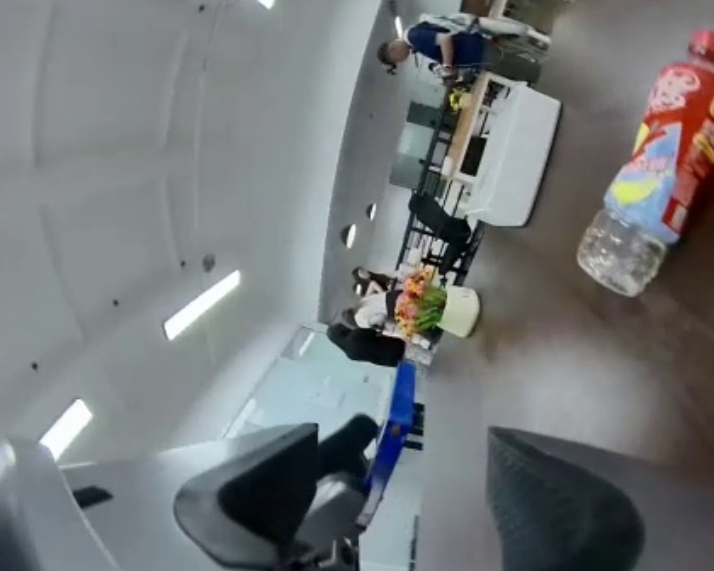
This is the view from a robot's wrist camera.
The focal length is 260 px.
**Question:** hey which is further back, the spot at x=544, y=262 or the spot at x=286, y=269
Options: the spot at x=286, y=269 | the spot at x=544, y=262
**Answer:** the spot at x=286, y=269

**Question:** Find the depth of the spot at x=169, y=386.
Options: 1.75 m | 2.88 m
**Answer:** 2.88 m

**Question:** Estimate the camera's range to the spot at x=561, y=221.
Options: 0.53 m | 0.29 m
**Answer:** 0.29 m

